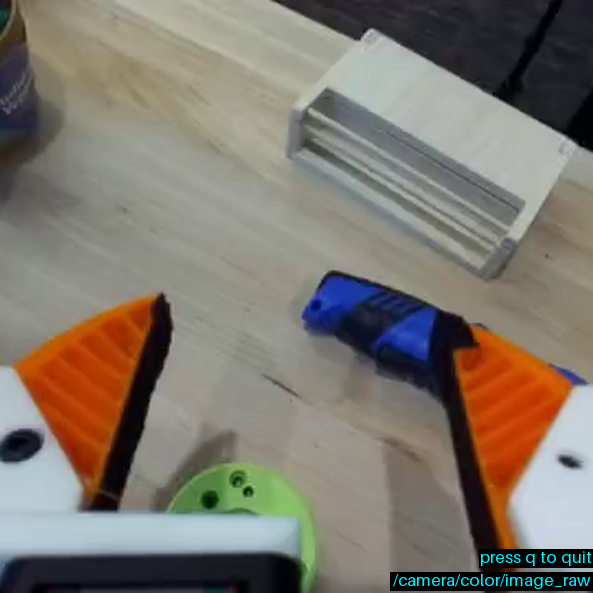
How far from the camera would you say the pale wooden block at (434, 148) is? Around 42.3 centimeters.
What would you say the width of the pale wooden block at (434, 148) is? Maybe 11.8 centimeters.
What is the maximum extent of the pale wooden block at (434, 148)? close to 18.1 centimeters
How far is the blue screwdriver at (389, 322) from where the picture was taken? Close to 37.8 centimeters.
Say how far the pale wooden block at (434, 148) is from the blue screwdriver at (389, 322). Around 13.3 centimeters.
